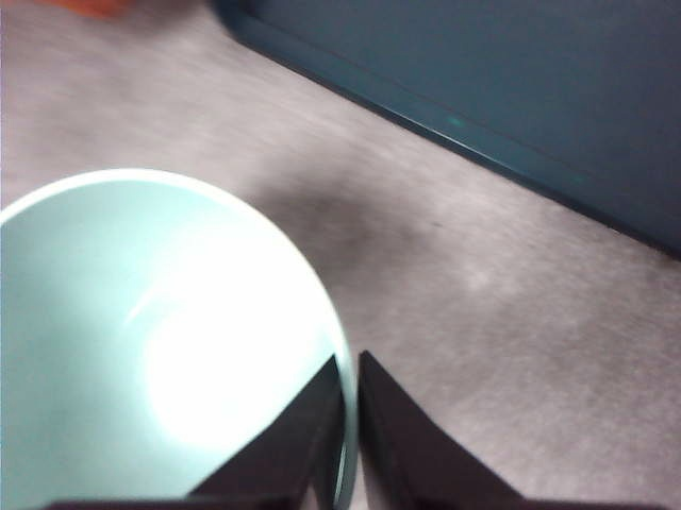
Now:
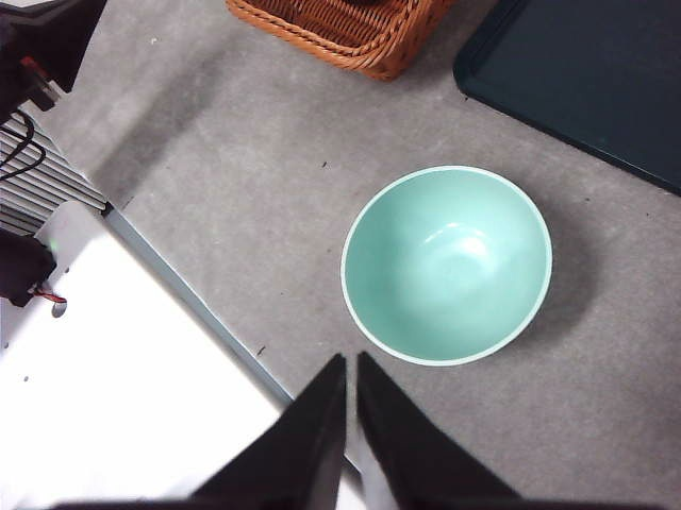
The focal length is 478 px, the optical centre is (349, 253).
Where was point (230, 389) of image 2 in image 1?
out of view
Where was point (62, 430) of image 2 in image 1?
out of view
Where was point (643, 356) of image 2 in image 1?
[543, 496]
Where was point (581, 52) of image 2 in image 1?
out of view
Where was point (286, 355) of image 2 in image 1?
out of view
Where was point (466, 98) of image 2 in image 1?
[237, 48]
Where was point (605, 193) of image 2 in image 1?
[466, 214]
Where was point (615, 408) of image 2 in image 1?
out of view
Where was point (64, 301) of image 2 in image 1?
out of view
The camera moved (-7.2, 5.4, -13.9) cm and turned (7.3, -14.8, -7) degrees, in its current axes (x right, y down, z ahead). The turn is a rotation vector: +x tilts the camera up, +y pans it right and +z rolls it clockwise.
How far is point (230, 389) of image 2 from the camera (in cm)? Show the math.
Same point in image 1: out of view, so can't triangulate
Depth: about 36.3 cm
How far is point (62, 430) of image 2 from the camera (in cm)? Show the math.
Same point in image 1: out of view, so can't triangulate
Depth: about 41.3 cm
